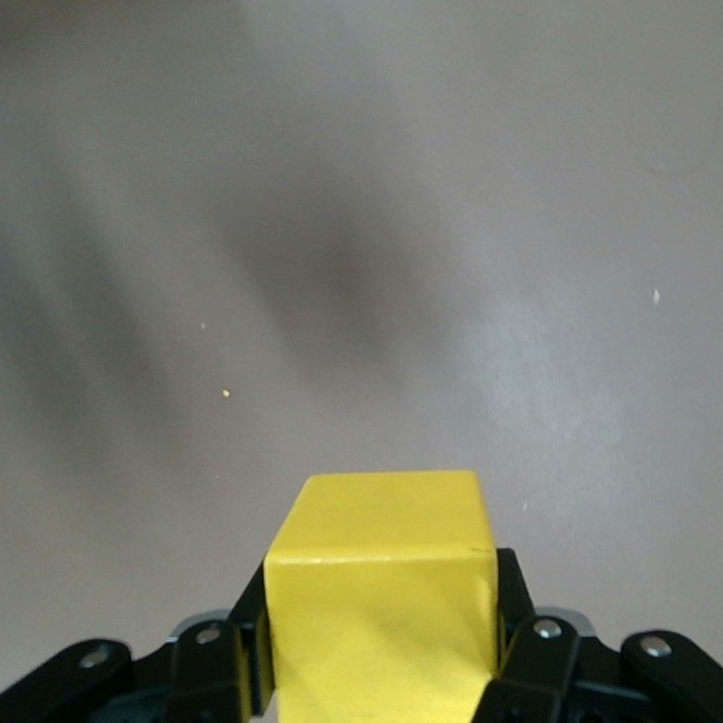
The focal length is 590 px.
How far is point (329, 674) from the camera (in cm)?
13.1
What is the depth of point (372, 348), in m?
0.360
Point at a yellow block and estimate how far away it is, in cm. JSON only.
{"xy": [381, 561], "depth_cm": 12.9}
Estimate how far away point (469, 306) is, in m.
0.355
